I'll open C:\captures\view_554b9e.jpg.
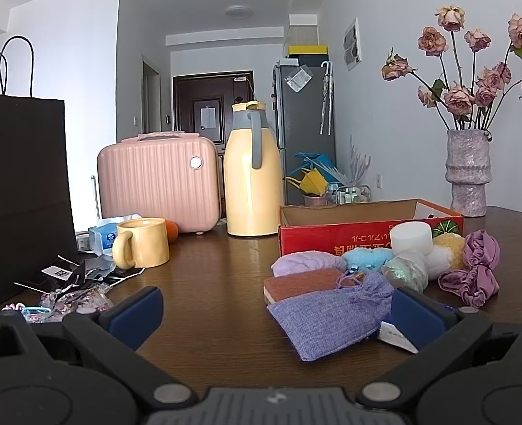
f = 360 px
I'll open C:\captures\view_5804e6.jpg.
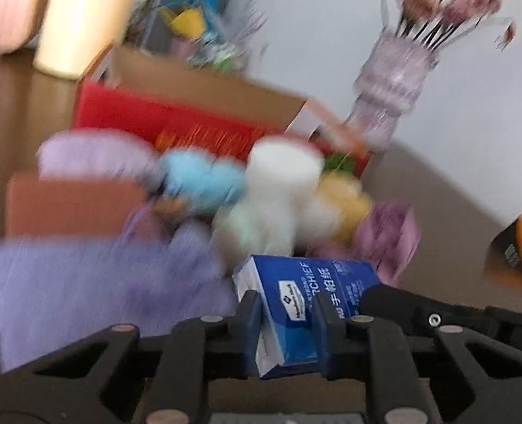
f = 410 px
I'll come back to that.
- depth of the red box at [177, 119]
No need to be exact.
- The red box at [177, 119] has a depth from the camera of 0.4 metres.
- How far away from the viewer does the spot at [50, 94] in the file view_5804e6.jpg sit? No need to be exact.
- The z-distance from the camera to the spot at [50, 94] in the file view_5804e6.jpg is 0.5 metres.
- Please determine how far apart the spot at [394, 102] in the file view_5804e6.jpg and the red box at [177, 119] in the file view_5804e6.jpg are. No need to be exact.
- The 3D distance between the spot at [394, 102] in the file view_5804e6.jpg and the red box at [177, 119] in the file view_5804e6.jpg comes to 0.5 metres.
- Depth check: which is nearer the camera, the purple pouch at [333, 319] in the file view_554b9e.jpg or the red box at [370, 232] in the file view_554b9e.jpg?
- When the purple pouch at [333, 319] in the file view_554b9e.jpg and the red box at [370, 232] in the file view_554b9e.jpg are compared by distance to the camera, the closer is the purple pouch.
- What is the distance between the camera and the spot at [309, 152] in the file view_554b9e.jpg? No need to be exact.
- Relative to the camera, the spot at [309, 152] in the file view_554b9e.jpg sits at a depth of 3.4 metres.
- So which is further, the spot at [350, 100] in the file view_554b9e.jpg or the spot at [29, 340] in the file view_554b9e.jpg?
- Given the spot at [350, 100] in the file view_554b9e.jpg and the spot at [29, 340] in the file view_554b9e.jpg, the farther one from the lens is the spot at [350, 100] in the file view_554b9e.jpg.
